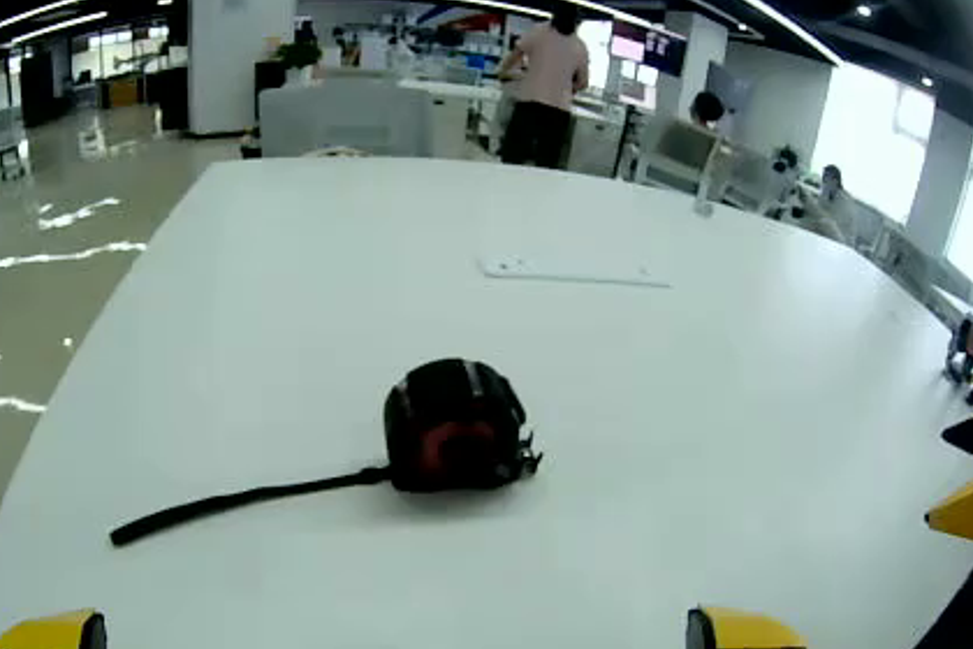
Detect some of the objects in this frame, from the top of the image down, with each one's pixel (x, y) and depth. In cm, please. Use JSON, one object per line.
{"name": "white pillar", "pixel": [707, 38], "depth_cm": 433.4}
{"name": "gray office chair", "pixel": [362, 114], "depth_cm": 107.9}
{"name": "gray office chair", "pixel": [675, 151], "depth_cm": 267.7}
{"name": "black tape measure", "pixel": [448, 423], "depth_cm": 28.3}

